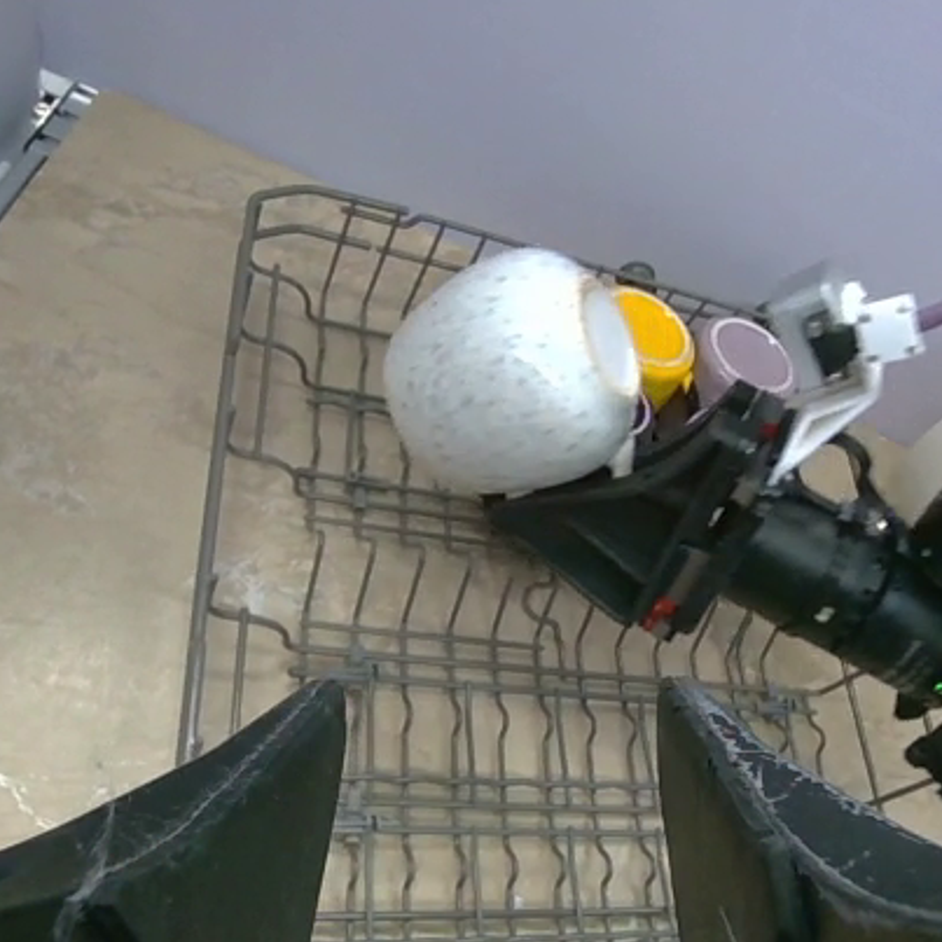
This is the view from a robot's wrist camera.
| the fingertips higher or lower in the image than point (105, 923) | higher |
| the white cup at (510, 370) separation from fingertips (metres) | 0.21 |
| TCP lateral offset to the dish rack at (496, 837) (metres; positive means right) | -0.02 |
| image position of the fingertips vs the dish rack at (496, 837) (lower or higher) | higher |
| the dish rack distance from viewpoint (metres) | 0.51 |
